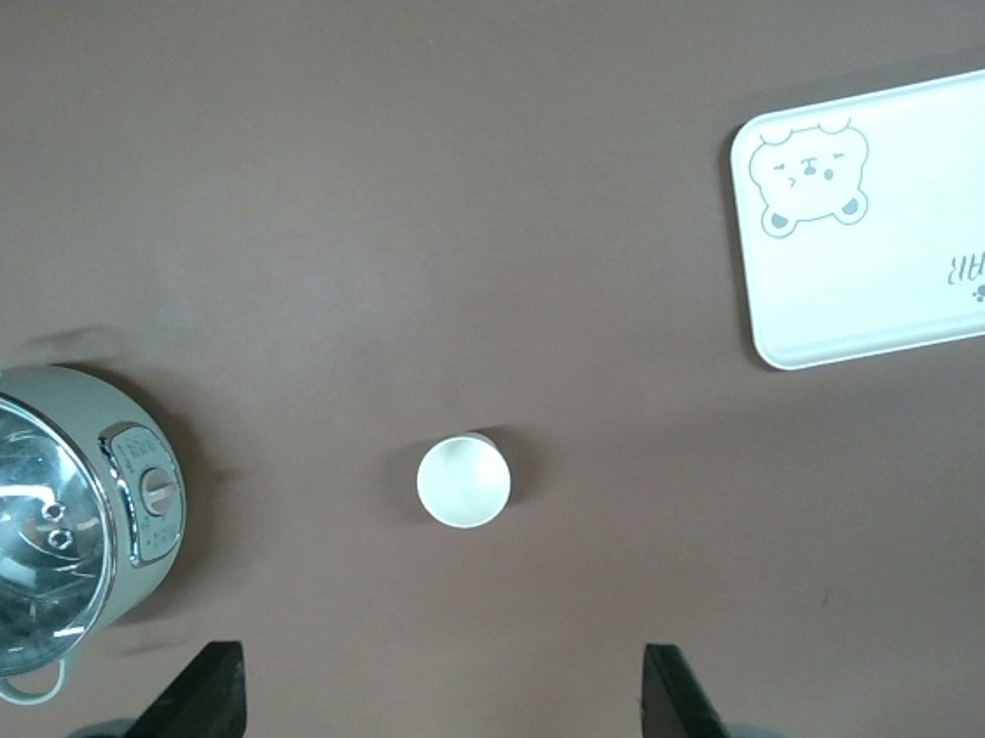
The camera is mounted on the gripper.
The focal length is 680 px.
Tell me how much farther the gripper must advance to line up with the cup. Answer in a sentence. I'd say 0.414 meters.
